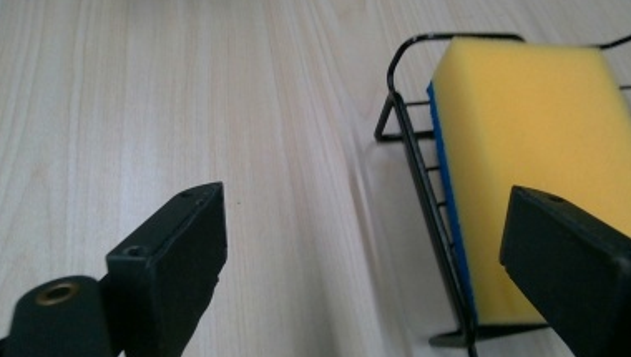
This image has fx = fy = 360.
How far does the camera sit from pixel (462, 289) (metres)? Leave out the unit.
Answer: 0.132
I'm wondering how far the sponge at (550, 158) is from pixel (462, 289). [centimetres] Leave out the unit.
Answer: 5.8
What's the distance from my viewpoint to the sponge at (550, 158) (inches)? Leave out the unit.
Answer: 5.1
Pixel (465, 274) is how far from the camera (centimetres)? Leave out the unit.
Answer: 13.2
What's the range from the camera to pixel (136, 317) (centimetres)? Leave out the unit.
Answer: 6.5
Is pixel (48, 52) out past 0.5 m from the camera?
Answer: No.
